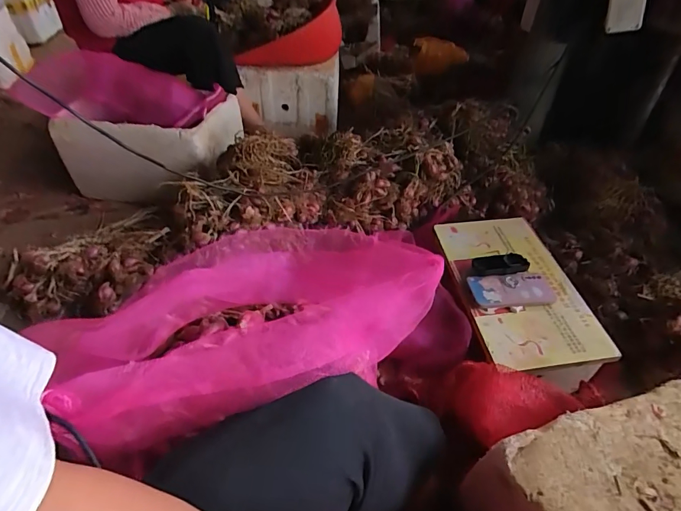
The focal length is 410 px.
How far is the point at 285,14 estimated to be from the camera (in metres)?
1.373

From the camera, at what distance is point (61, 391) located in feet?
1.130

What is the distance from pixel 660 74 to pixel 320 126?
3.532 feet

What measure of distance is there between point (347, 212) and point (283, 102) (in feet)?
2.256

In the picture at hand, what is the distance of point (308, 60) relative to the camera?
1.367 m

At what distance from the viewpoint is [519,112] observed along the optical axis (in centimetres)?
129.0

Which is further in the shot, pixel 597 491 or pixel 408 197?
pixel 408 197

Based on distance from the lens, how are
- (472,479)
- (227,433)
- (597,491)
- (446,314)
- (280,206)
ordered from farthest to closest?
1. (280,206)
2. (446,314)
3. (472,479)
4. (597,491)
5. (227,433)

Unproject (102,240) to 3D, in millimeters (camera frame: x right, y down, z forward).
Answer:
(-592, -37, 1014)

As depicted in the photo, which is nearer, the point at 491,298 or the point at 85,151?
the point at 491,298

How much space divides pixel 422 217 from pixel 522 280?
13.02 inches

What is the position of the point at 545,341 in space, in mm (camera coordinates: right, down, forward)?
(384, 161, 764)

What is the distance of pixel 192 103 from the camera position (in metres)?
1.233

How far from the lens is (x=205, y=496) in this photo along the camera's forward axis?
1.063 ft

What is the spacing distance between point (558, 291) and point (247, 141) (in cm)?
82.0

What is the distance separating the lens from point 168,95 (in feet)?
4.112

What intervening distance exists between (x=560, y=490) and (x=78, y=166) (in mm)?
1447

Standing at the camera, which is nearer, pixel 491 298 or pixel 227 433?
pixel 227 433

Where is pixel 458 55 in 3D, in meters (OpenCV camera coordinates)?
(0.555, -0.939, 1.918)

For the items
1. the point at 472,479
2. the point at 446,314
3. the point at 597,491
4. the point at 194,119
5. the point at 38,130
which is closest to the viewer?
the point at 597,491

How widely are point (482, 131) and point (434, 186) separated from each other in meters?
0.328

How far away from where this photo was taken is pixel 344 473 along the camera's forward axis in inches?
14.01

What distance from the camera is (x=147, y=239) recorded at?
38.66 inches
